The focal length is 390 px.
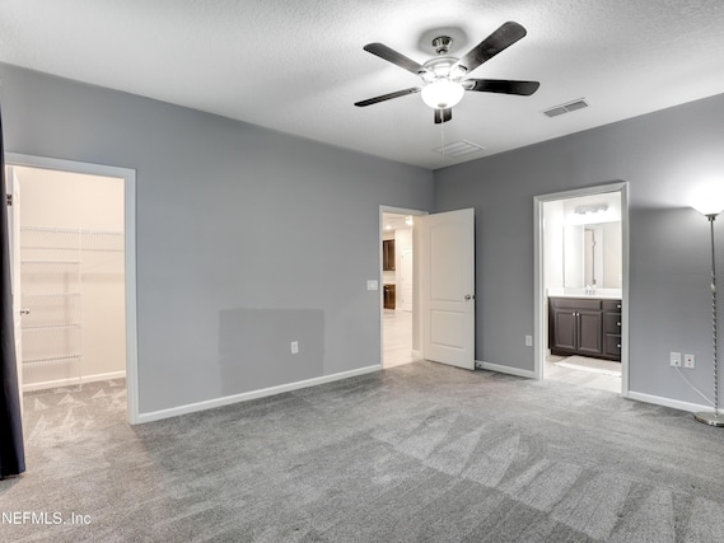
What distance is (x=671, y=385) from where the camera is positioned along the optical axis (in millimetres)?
3534

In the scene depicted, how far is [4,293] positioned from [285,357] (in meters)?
2.35

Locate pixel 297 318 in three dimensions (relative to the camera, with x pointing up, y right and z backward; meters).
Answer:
(-0.51, -0.70, -4.18)

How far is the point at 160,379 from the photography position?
330 cm

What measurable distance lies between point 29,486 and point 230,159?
2.85m

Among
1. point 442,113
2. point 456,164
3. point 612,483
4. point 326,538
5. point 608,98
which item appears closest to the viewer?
point 326,538

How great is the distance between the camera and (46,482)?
2309mm

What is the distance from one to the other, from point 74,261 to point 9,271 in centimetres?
214

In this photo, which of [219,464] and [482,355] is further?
[482,355]

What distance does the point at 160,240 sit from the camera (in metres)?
3.31

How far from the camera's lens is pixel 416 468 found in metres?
2.48

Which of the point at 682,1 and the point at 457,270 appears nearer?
the point at 682,1

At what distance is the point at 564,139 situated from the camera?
4253 mm

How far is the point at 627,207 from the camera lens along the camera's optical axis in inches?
149

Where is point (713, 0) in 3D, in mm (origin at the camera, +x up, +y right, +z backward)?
(1467, 1900, -2121)

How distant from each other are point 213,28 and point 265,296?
2.36m

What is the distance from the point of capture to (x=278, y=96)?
3.23 metres

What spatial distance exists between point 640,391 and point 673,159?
2157 millimetres

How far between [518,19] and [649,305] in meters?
2.87

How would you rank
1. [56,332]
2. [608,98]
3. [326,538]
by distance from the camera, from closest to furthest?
1. [326,538]
2. [608,98]
3. [56,332]

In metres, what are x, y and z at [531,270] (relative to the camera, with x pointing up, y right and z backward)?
(0.01, 1.97, -4.54)

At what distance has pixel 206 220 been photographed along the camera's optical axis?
3561 mm

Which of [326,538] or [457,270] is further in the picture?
[457,270]
